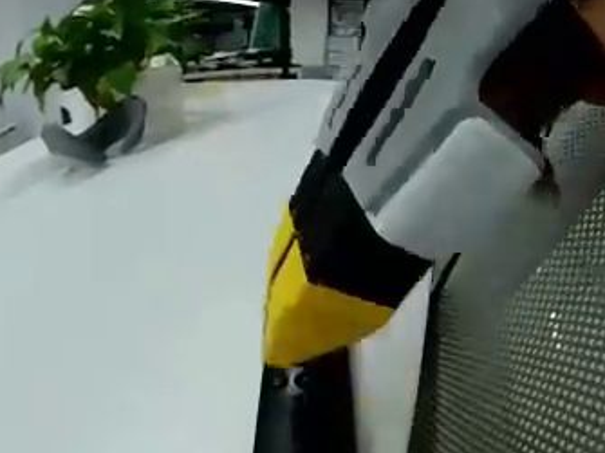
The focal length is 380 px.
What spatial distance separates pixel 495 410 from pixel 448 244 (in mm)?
93

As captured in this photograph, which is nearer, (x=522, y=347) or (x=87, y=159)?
(x=522, y=347)

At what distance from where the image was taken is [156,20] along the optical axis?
53.4 cm

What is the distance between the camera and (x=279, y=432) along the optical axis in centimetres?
11.5

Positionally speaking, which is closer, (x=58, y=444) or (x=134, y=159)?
(x=58, y=444)

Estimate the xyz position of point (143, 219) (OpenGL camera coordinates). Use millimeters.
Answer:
(-142, 11, -324)

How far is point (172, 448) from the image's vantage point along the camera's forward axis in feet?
0.428

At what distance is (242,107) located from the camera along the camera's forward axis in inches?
31.90

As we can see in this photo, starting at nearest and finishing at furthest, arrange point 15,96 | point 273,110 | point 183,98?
point 183,98 → point 273,110 → point 15,96

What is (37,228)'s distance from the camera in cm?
33.4

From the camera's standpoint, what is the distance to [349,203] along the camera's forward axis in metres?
0.082

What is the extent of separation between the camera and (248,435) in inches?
5.38

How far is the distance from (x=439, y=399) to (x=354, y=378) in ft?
0.136

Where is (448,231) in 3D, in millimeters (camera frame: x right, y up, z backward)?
(29, 0, -72)

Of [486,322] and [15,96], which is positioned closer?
[486,322]

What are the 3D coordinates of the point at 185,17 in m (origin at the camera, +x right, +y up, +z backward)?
(-0.203, 0.386, -0.588)

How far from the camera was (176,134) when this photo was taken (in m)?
0.622

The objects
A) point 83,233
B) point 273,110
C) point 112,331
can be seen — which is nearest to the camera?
point 112,331

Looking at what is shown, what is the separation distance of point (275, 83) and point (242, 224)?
3.498ft

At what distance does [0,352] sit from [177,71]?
0.551m

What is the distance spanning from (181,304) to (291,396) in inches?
4.49

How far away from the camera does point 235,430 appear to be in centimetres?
13.9

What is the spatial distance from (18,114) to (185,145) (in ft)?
8.514
